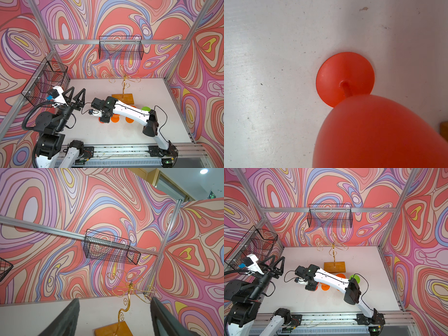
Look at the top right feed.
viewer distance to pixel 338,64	218 mm
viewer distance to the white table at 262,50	202 mm
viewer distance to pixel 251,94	209 mm
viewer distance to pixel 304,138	238 mm
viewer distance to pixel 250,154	225 mm
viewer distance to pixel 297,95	223 mm
